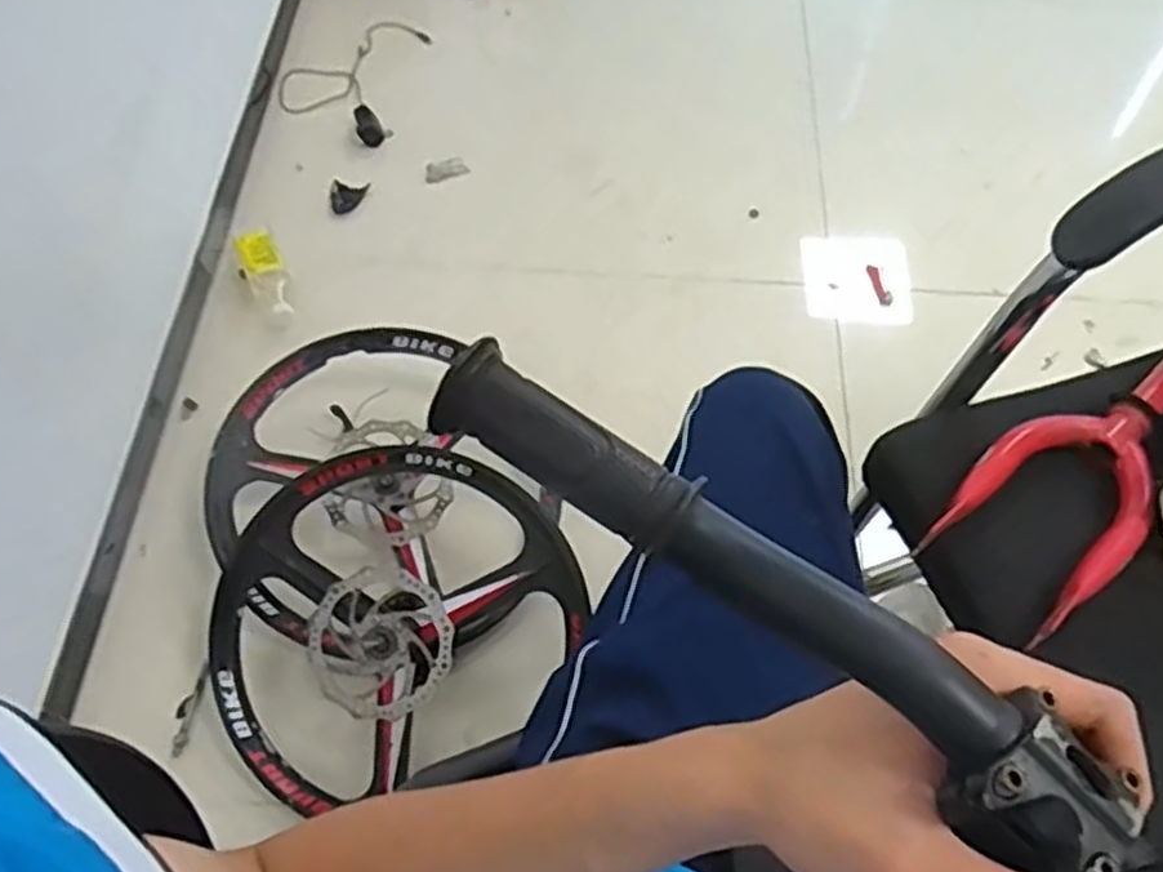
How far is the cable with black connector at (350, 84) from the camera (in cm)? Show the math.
Edge pixels: (416, 26), (363, 147)
Actual size: about 22.6 cm
Size in pixels = sqrt((416 - 363)^2 + (147 - 26)^2) = 132 px
Focal length: about 900 px
Distance = focal length * actual size / size in pixels = 900 * 22.6 / 132 = 154.1 cm
